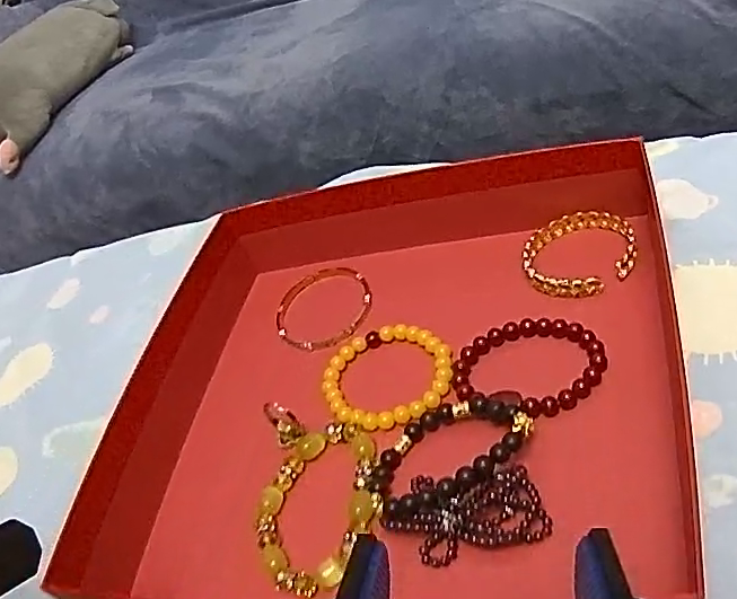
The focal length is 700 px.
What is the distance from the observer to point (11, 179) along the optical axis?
1.077 meters

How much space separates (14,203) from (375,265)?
92.2cm

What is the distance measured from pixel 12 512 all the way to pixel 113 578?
0.411 ft

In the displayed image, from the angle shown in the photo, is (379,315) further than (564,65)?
No

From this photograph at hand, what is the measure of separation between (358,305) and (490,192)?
0.300 ft

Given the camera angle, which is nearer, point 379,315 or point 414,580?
point 414,580

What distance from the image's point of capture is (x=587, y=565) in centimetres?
10.4

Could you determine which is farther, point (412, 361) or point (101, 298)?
point (101, 298)

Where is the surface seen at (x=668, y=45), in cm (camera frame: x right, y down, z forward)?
(33.3, -30.4, 72.0)

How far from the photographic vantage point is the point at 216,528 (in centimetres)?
29.3

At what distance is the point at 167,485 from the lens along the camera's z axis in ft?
1.062

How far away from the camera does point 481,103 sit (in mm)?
810

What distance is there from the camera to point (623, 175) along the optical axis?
33.4 centimetres

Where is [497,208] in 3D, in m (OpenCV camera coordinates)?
(0.067, -0.049, 0.365)

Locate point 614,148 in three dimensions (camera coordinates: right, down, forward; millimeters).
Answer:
(119, -77, 327)

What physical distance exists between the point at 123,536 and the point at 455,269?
0.699 feet

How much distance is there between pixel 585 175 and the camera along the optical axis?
0.340 m

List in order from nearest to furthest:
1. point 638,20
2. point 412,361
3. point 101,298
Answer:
point 412,361 → point 101,298 → point 638,20

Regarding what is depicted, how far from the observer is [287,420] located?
31.9cm

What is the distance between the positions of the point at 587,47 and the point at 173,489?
67.0 centimetres

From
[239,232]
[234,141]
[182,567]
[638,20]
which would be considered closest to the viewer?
[182,567]

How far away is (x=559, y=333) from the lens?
11.95 inches

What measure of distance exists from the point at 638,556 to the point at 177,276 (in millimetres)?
358
